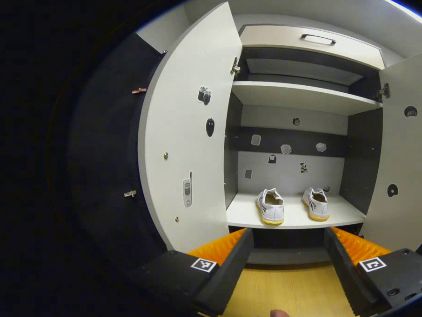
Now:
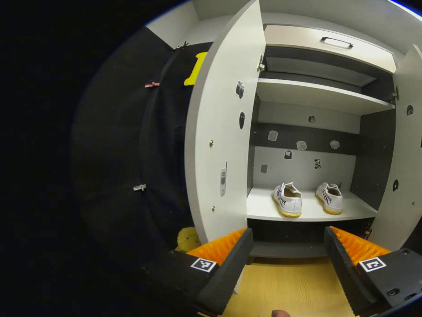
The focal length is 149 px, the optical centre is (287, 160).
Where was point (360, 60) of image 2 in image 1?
[345, 57]
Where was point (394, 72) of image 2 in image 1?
[382, 69]
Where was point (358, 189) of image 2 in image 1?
[347, 194]
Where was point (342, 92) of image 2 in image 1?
[327, 92]
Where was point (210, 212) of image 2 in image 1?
[173, 223]
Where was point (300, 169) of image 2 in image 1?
[285, 174]
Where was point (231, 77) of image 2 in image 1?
[192, 83]
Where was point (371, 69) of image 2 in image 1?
[357, 66]
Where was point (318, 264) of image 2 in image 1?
[307, 270]
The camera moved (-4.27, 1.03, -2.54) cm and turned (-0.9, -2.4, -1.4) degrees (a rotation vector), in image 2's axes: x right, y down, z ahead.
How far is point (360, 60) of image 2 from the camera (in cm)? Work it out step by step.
Match in image 1: (345, 57)
Lens distortion: too large to triangulate
Depth by eye ≈ 38.0 cm
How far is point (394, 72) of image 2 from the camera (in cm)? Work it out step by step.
Match in image 1: (382, 69)
Lens distortion: too large to triangulate
Depth by eye ≈ 36.5 cm
